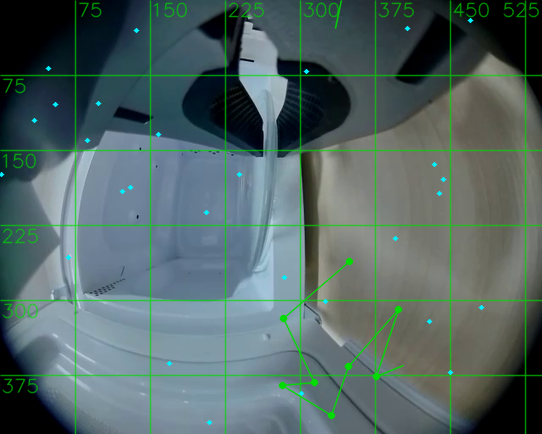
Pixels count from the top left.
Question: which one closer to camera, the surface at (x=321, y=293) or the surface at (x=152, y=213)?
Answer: The surface at (x=321, y=293).

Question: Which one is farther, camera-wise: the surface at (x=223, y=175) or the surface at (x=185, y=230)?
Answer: The surface at (x=223, y=175).

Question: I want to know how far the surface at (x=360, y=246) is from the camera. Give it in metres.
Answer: About 0.073m.

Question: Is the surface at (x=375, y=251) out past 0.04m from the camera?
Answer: Yep.

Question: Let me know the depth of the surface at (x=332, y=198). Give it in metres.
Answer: About 0.100m.

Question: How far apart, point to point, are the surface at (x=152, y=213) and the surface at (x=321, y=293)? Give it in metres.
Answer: About 0.310m.

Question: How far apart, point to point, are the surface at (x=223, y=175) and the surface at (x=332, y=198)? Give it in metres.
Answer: About 0.328m.

